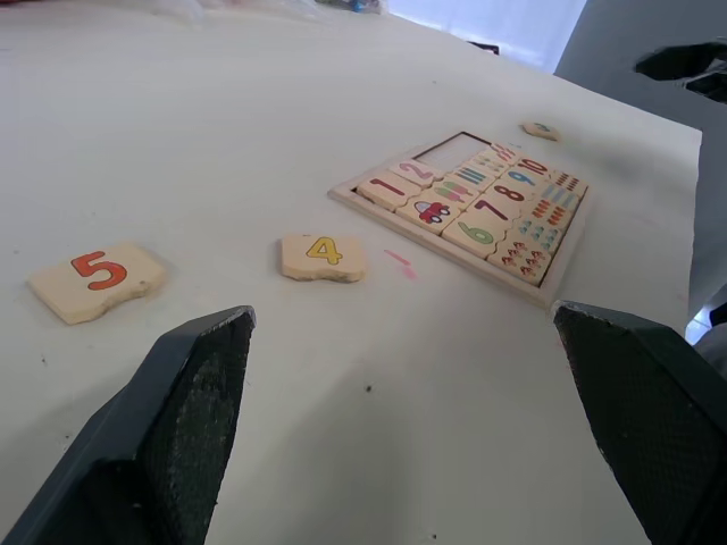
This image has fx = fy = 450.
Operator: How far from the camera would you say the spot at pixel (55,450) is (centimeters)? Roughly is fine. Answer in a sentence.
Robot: The spot at pixel (55,450) appears at a camera distance of 11 cm.
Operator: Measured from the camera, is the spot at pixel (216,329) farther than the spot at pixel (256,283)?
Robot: No
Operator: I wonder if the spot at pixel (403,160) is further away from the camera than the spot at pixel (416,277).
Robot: Yes
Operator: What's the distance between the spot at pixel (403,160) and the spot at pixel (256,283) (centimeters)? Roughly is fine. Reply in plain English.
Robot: Straight-line distance, the spot at pixel (403,160) to the spot at pixel (256,283): 16 cm.
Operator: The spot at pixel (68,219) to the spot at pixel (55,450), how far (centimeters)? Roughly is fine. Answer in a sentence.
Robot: Taking depth into account, the spot at pixel (68,219) and the spot at pixel (55,450) are 10 cm apart.
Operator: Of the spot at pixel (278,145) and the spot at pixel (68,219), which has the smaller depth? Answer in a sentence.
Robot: Of the spot at pixel (278,145) and the spot at pixel (68,219), nearest the camera position is the spot at pixel (68,219).
